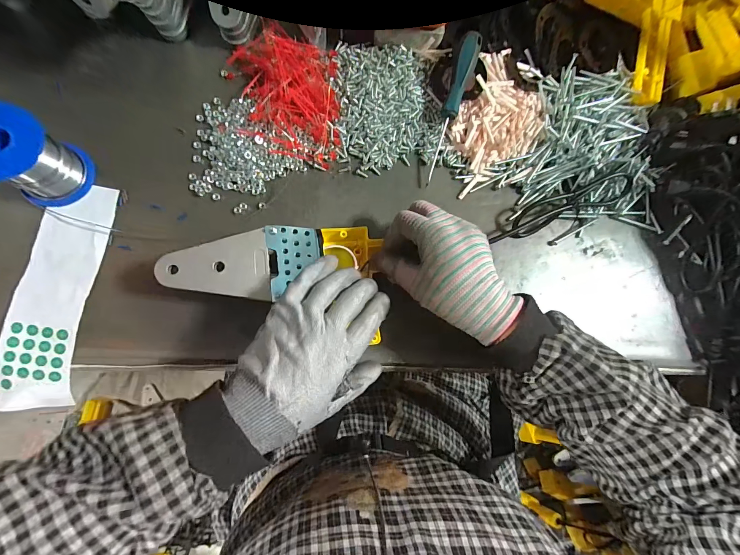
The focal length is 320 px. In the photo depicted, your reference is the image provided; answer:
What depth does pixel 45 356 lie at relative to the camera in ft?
0.95

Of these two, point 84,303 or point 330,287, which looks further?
point 84,303

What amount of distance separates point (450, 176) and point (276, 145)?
0.19 metres

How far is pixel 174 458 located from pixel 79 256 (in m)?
0.23

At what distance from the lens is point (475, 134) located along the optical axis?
35.9 centimetres

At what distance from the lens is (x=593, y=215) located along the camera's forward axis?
1.220ft

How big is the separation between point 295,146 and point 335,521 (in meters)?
0.33

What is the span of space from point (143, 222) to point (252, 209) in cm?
10.7

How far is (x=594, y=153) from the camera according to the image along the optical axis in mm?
355

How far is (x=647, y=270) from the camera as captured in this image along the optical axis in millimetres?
387

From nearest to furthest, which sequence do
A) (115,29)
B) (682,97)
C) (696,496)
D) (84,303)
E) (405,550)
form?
1. (405,550)
2. (696,496)
3. (84,303)
4. (115,29)
5. (682,97)

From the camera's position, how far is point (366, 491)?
21.8 centimetres

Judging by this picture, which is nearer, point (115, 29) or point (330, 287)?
point (330, 287)

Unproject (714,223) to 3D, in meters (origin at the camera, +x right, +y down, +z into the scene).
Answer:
(0.390, -0.061, 0.364)

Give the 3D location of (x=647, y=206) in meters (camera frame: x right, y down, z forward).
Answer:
(0.335, -0.085, 0.389)

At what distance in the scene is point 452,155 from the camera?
0.36 metres

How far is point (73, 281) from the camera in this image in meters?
0.30

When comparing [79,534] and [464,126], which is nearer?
[79,534]

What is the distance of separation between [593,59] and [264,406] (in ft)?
1.72

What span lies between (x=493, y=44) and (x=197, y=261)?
15.78 inches

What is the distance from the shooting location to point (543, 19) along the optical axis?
0.36 m

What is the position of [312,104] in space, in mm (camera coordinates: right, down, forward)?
(-60, -180, 336)

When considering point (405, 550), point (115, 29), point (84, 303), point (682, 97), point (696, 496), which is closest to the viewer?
point (405, 550)
